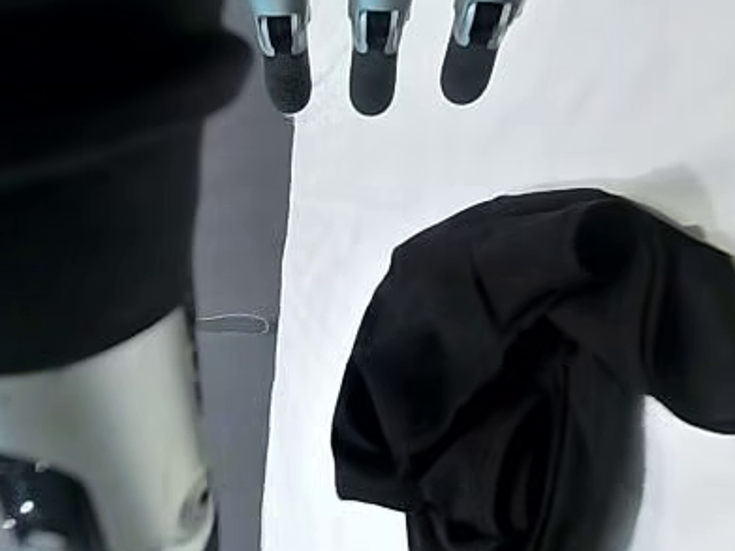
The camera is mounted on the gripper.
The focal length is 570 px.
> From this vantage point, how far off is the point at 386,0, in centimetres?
The depth is 14.4 cm.
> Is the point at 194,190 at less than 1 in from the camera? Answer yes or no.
No
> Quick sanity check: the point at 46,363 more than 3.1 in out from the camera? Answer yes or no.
No
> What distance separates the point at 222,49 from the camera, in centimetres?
It's 5.2 cm away.
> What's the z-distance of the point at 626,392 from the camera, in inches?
I'd say 7.6 in.
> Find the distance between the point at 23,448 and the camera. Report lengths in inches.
Estimated at 2.4 in.
